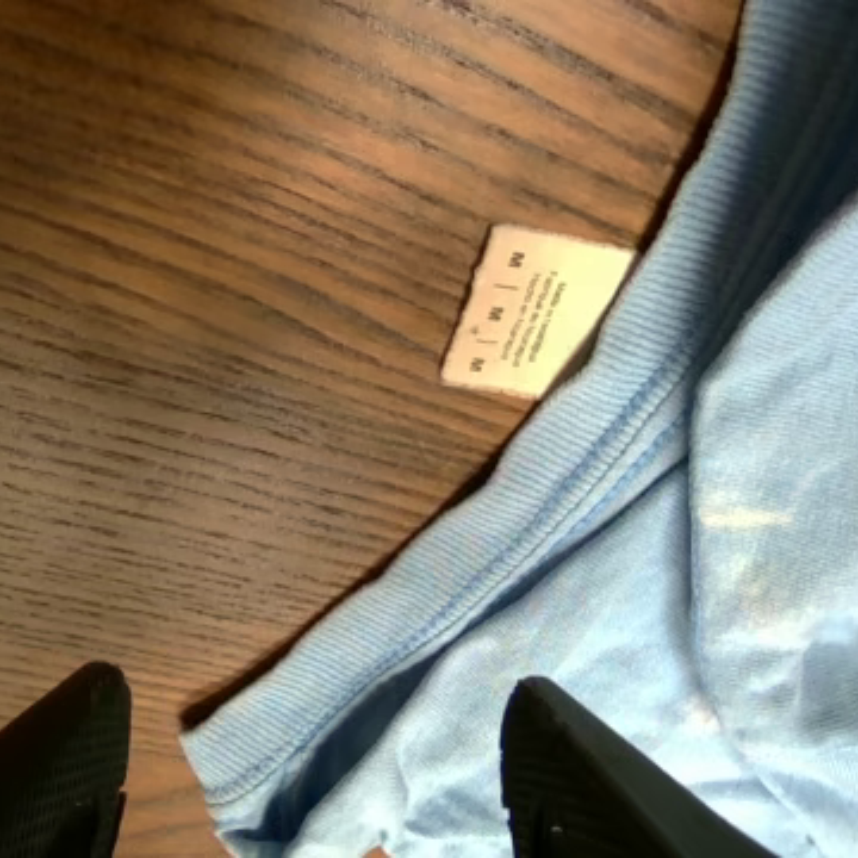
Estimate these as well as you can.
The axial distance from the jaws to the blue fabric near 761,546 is 5.1 cm.
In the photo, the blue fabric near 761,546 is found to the right of the gripper.
